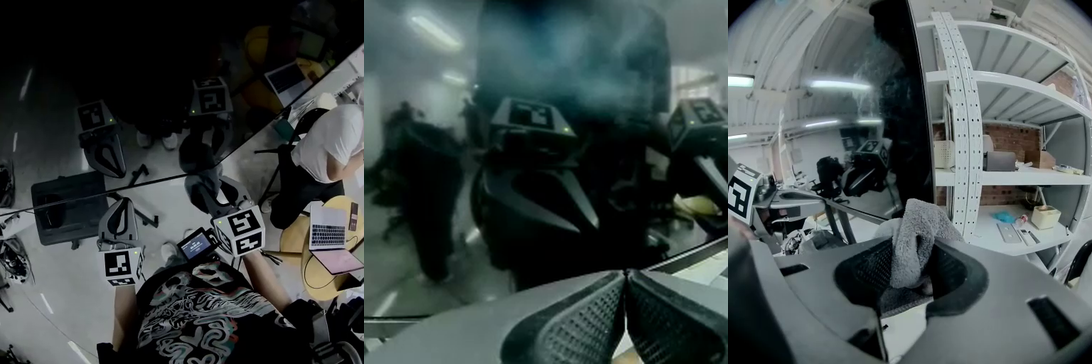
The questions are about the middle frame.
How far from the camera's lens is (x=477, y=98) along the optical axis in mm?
126

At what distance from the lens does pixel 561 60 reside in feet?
0.414

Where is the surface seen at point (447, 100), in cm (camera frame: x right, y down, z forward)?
(-6.0, -4.6, 12.6)

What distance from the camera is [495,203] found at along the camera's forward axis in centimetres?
13.5

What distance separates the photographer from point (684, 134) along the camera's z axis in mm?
141

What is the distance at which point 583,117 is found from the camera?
132 millimetres

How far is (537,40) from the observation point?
12.3 cm

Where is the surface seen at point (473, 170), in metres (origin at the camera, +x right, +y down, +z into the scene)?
(-0.043, -0.006, 0.132)

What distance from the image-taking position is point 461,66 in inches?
4.85

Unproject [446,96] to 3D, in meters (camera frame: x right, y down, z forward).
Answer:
(-0.061, -0.048, 0.126)

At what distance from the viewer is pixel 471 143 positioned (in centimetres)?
13.0

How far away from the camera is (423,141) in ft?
0.422

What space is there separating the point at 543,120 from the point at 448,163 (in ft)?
0.199
